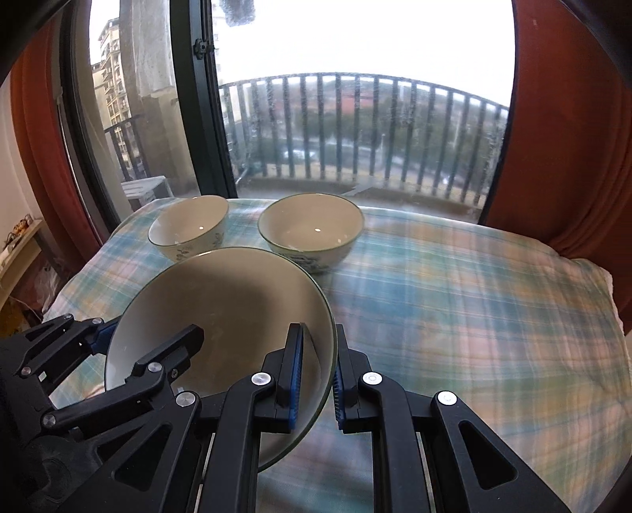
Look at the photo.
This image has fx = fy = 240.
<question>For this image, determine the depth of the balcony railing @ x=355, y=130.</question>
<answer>18.7 in</answer>
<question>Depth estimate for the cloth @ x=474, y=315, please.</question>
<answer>9.9 in</answer>
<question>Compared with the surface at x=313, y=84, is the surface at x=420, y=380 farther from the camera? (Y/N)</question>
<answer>N</answer>
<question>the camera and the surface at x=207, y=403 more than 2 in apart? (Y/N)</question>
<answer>Y</answer>
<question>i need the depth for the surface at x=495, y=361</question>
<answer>8.0 in</answer>
